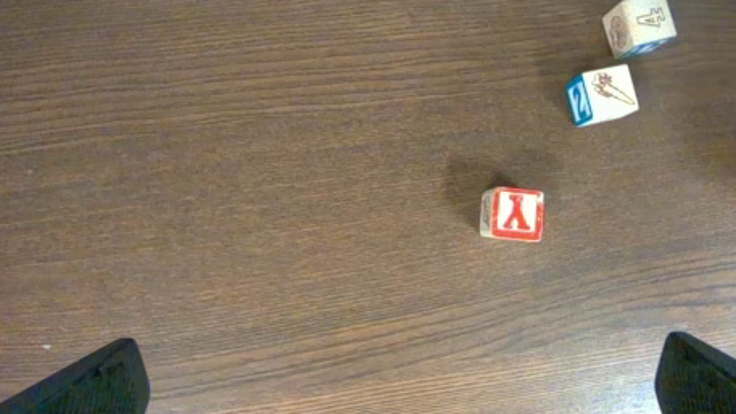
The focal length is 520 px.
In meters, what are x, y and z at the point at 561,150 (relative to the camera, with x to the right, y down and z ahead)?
(0.129, -0.038, 0.340)

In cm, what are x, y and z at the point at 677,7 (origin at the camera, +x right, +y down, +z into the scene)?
(21.8, -14.1, 34.5)

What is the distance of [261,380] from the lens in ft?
1.09

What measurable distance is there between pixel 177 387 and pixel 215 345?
0.03 m

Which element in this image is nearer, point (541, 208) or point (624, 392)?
point (541, 208)

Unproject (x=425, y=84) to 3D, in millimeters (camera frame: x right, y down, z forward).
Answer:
(39, -81, 342)

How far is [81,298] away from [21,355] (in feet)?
0.15

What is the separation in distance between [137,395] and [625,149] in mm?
332

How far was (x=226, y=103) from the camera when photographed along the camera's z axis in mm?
341

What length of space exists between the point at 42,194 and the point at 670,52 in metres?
0.42

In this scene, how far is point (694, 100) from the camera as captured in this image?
0.34m

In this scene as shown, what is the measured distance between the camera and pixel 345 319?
0.34 meters

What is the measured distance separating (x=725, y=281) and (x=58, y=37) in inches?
18.40

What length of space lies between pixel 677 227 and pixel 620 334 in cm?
8.1

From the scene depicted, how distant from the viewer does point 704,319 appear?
1.100ft

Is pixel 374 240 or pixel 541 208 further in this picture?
pixel 374 240

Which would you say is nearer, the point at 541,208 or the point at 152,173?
the point at 541,208

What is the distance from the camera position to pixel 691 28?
344 mm

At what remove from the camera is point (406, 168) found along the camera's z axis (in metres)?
0.34

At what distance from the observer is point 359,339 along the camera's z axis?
0.34 meters

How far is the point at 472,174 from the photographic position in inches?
13.36
